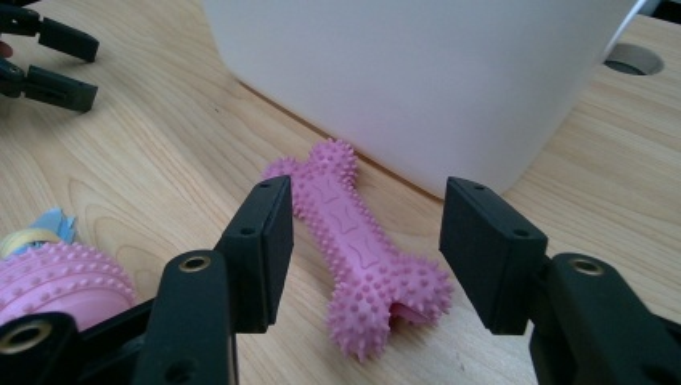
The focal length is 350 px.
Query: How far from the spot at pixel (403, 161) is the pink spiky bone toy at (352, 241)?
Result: about 2.3 inches
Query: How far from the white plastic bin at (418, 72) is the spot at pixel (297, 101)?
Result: about 4.1 inches
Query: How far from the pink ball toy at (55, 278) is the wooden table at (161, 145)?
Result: about 5.4 inches
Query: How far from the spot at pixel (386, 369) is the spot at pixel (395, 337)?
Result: about 0.6 inches
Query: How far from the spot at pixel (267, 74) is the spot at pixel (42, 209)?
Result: about 6.5 inches
